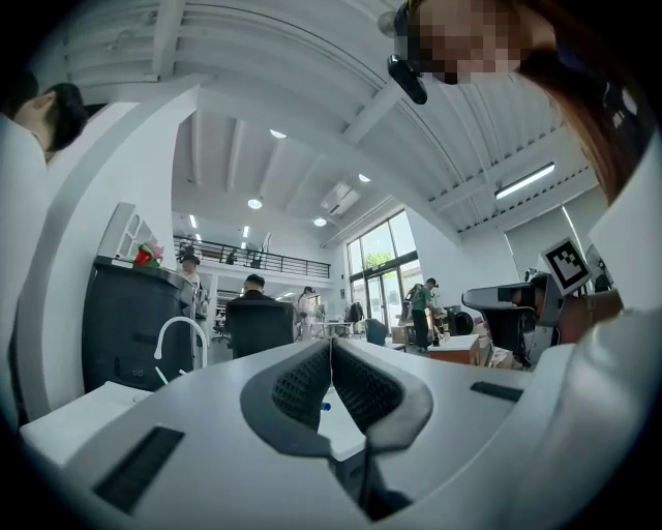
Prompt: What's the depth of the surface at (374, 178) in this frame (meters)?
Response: 1.761 meters

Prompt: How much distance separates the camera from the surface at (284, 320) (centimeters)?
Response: 107.4 centimeters

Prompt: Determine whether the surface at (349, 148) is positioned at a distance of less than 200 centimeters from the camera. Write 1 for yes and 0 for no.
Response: 1

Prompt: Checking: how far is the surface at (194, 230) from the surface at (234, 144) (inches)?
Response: 145.3 inches

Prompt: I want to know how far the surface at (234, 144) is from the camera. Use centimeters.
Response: 390.5 centimeters

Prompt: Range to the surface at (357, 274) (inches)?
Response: 273.4 inches

